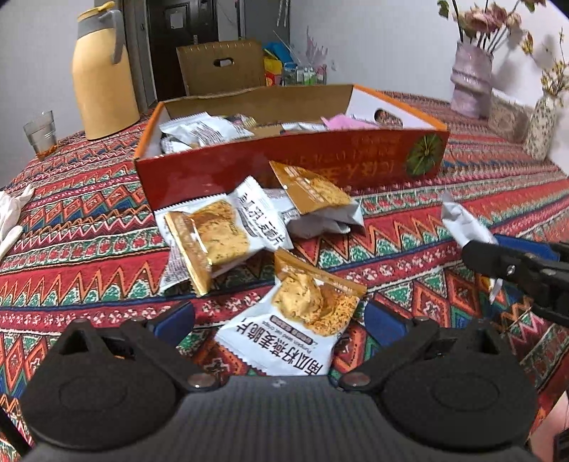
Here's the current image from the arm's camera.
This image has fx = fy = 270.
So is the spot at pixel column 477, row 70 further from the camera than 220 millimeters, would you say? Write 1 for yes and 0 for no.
1
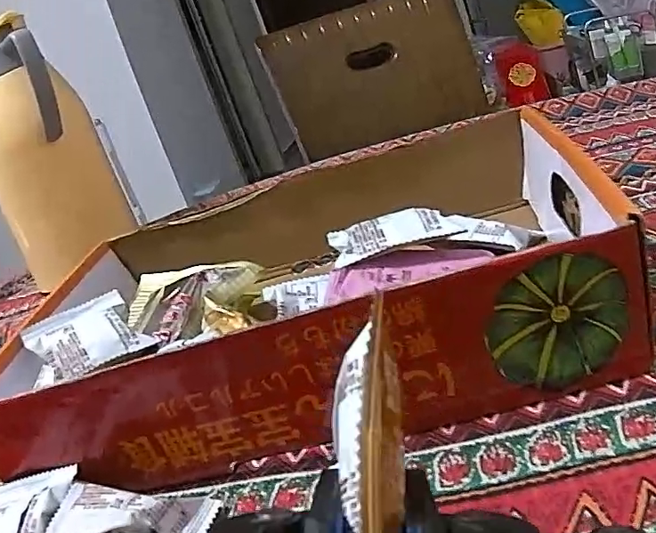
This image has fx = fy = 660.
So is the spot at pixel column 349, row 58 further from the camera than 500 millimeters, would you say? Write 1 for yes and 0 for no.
1
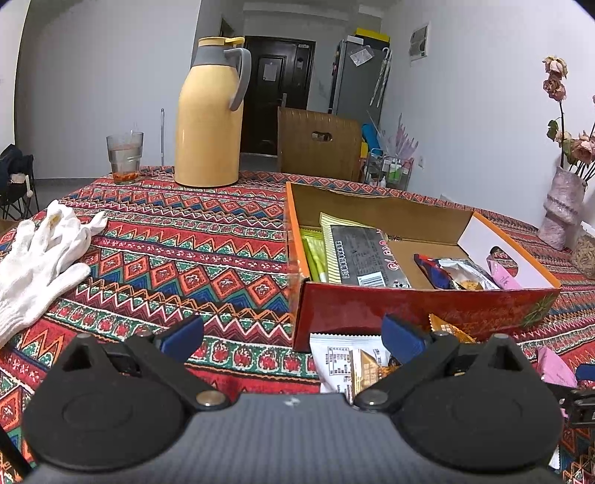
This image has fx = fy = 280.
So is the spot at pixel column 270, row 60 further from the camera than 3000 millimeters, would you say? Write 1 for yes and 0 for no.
1
